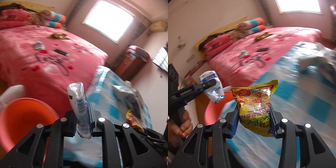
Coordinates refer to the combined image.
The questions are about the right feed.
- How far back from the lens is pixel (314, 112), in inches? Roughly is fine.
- About 5 in
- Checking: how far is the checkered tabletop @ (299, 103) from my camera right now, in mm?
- About 163 mm
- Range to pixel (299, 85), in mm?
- About 197 mm
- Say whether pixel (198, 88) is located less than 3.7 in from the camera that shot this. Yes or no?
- No
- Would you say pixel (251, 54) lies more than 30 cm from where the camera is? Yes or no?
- Yes
